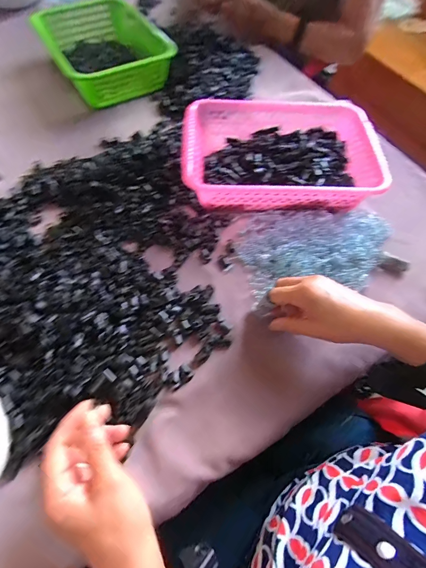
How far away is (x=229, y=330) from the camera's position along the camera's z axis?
399 millimetres

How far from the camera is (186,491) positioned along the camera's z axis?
1.031ft

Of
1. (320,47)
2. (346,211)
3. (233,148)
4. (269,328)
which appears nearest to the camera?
(269,328)

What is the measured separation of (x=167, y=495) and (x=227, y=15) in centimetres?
106.8

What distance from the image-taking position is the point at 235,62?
73.4 centimetres

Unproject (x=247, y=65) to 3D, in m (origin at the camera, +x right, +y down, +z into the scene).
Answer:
(0.083, -0.522, 0.715)

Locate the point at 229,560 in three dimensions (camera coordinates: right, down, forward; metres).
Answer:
(0.020, 0.331, 0.360)

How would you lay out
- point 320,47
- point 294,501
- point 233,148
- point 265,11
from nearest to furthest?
point 294,501, point 233,148, point 265,11, point 320,47

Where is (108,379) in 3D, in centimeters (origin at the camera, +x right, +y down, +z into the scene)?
(-12.2, 11.2, 35.0)

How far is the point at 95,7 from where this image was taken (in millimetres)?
706

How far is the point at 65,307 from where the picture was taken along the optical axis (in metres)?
0.37

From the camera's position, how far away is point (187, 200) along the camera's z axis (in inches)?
19.88

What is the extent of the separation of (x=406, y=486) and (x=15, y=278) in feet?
1.52

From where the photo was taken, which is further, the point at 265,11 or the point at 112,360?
the point at 265,11

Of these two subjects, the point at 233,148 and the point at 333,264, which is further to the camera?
the point at 233,148

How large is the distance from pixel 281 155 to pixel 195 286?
11.20 inches

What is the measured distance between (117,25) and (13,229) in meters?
0.60

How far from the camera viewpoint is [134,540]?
9.06 inches

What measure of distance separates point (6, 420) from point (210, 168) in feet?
1.52

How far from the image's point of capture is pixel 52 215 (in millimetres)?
474

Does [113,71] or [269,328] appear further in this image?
[113,71]

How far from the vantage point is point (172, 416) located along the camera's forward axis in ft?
1.13

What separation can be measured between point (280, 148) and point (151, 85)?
1.116 feet
